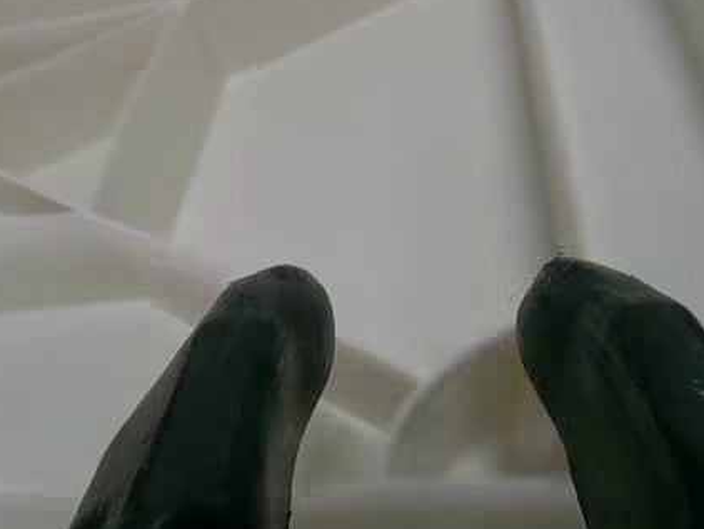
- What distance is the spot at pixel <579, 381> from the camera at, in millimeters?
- Close to 76 millimeters.
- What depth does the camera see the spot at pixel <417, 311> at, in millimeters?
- The spot at pixel <417, 311> sits about 124 millimeters away.
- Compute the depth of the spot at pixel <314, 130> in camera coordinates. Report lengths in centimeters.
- 17.5 centimeters.
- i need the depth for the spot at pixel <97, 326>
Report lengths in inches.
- 5.7 inches or so.
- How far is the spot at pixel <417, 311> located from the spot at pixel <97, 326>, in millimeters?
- Somewhere around 69 millimeters.
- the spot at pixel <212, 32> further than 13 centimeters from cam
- Yep.
